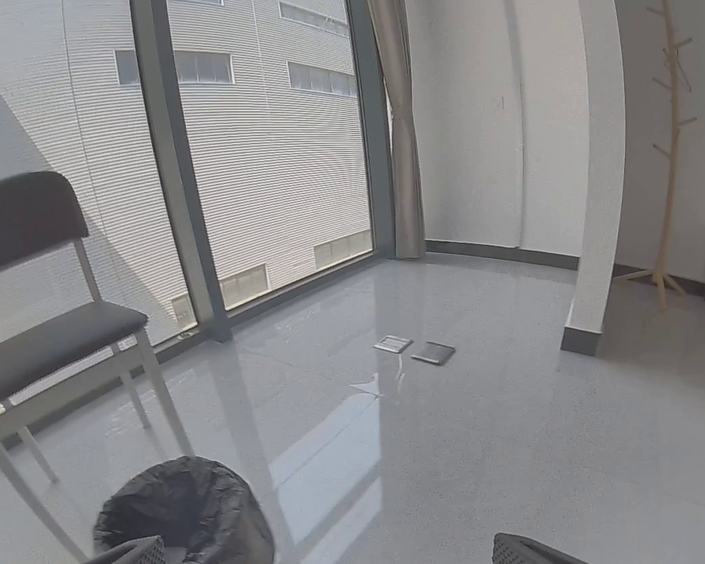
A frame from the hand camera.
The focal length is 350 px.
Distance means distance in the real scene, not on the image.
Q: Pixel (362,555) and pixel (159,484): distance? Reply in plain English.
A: Straight line: 16.0 inches.
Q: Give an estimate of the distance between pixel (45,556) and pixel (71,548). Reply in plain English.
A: The distance is about 2.6 inches.
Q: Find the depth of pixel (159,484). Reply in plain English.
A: About 18.4 inches.
